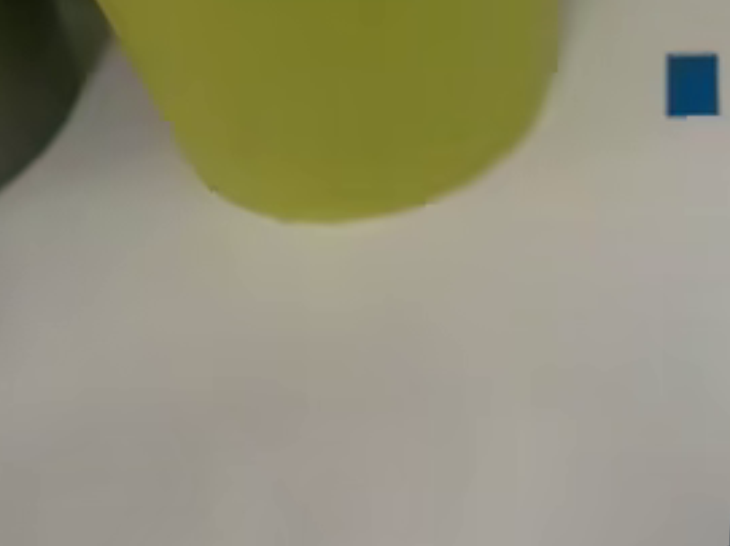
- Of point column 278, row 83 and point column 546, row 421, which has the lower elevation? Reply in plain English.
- Point column 546, row 421 is lower.
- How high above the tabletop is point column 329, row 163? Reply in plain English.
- It's 29 mm up.
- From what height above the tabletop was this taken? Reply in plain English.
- The camera is at 267 mm.
